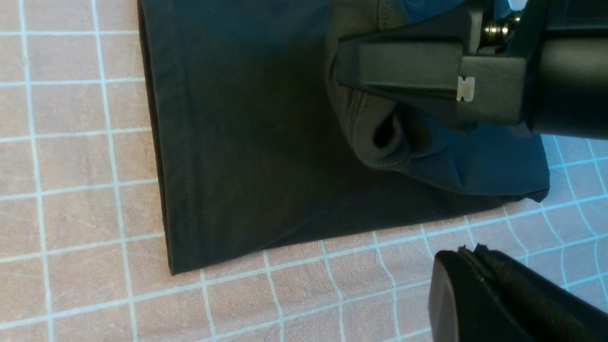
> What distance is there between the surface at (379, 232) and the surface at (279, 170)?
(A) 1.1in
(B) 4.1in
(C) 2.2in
B
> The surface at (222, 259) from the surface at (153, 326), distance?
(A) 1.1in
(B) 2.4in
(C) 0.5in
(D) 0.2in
B
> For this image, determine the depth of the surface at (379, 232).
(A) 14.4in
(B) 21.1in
A
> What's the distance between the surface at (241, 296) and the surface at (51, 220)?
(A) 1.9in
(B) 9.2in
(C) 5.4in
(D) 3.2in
C
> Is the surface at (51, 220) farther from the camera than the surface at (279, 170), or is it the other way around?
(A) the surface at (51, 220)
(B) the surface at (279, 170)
B
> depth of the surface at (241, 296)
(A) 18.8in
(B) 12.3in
B
